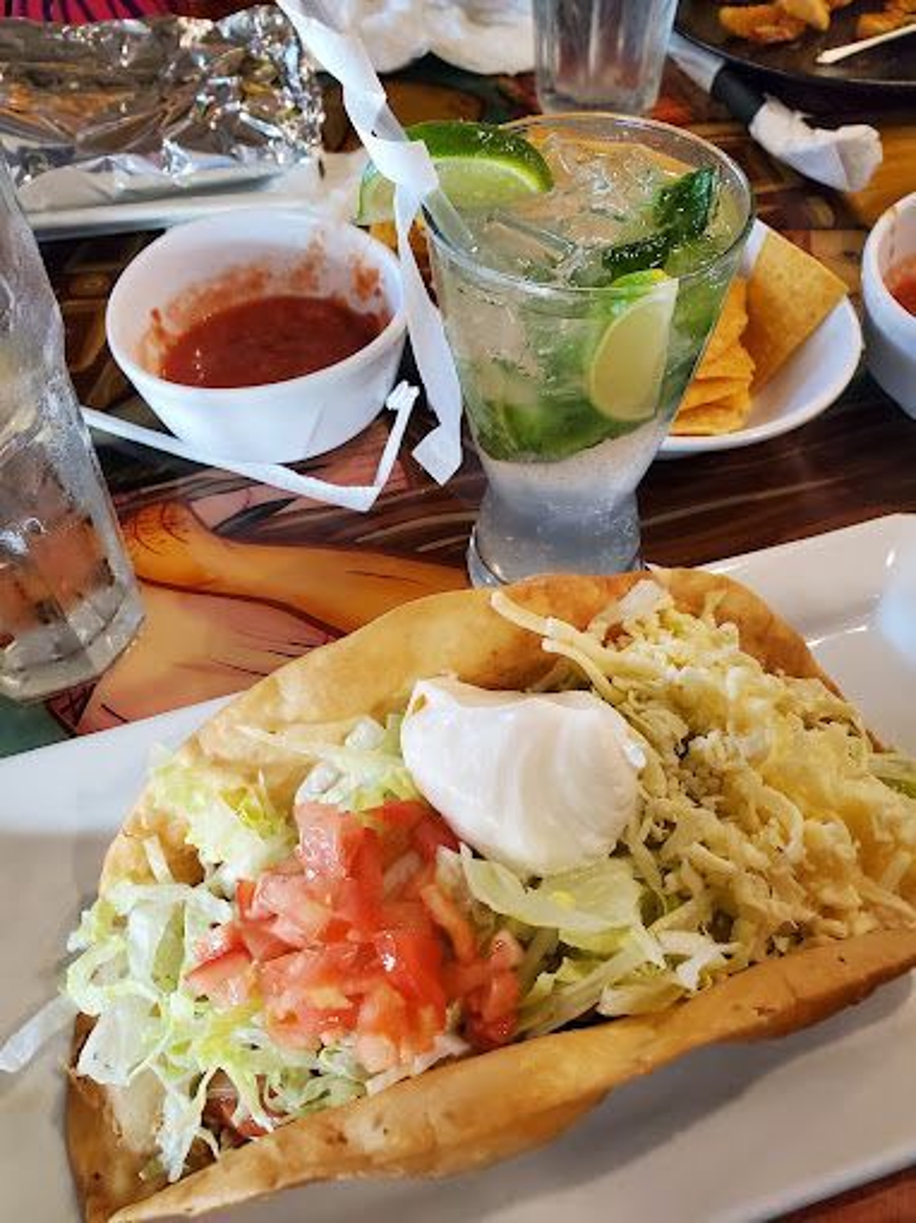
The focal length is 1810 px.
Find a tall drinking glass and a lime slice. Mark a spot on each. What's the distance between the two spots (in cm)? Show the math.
Tall drinking glass: at (581, 336), depth ≈ 48.4 cm
Lime slice: at (466, 169), depth ≈ 50.6 cm
Gap in the image plane ≈ 5.9 cm
Depth gap = 50.6 - 48.4 = 2.2 cm
Distance = √(gap in the image plane² + depth gap²) = √(5.9² + 2.2²) = 6.3 cm
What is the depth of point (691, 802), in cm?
45.9
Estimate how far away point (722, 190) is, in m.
0.504
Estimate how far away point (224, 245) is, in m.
0.628
